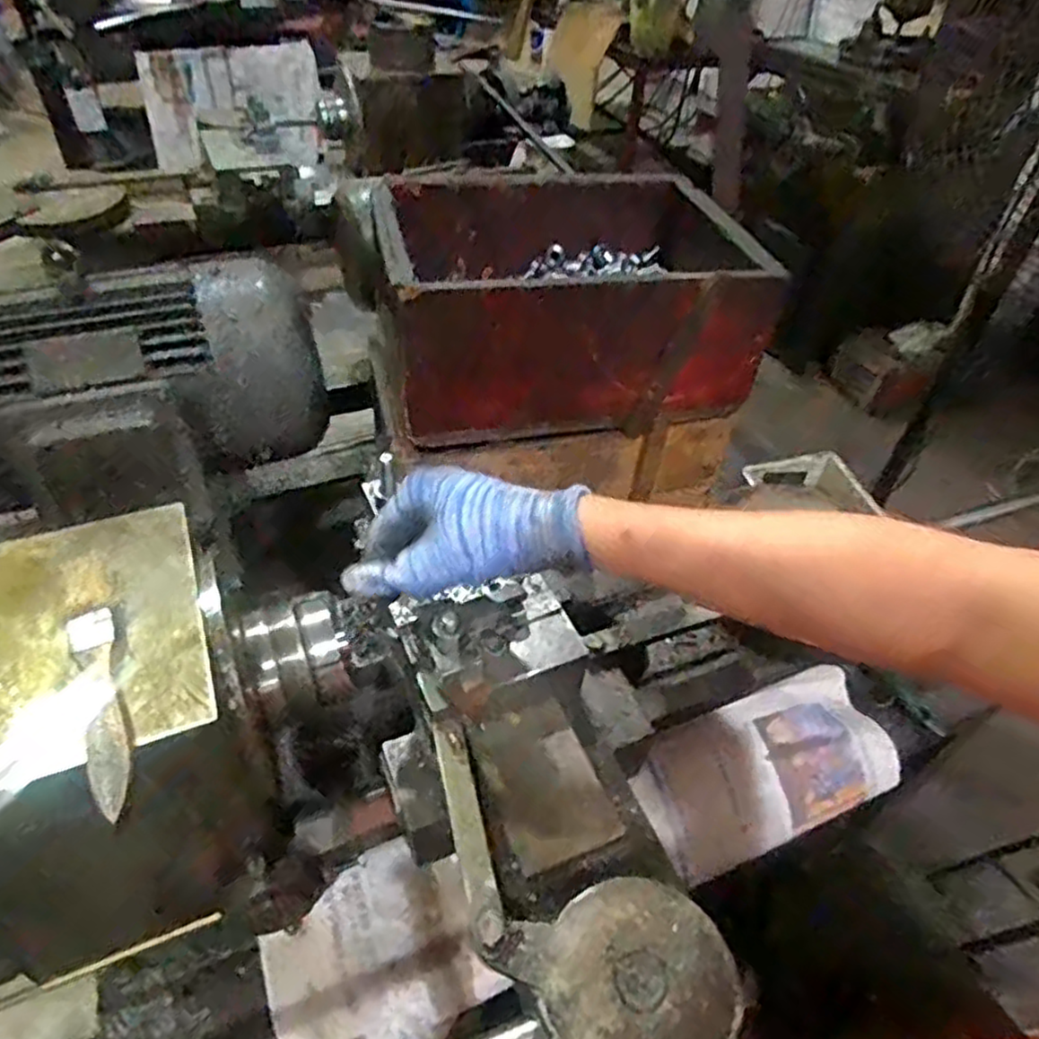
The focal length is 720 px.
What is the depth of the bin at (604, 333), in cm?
73.1
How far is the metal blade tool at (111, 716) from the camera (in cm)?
32.4
